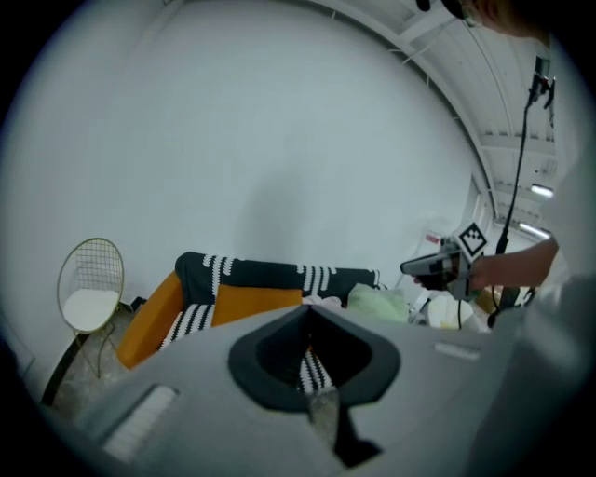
is the point at [417, 239] more distant from the lens than the point at [178, 257]
(A) Yes (B) No

A

how far is the point at [398, 284] from the point at [366, 252] in real life
(A) 0.95 m (B) 1.73 m

A

Where along the depth axis is the point at [398, 284], counting from the camera?
(A) 3.63 m (B) 2.45 m (C) 1.65 m

C

